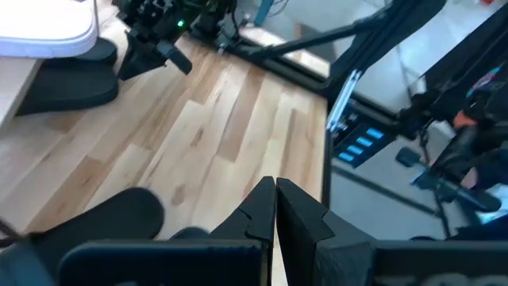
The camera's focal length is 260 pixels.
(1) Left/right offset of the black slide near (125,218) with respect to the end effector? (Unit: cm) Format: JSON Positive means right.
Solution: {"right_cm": -18.1}
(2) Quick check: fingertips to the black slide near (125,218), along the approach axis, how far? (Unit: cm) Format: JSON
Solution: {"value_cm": 18.4}
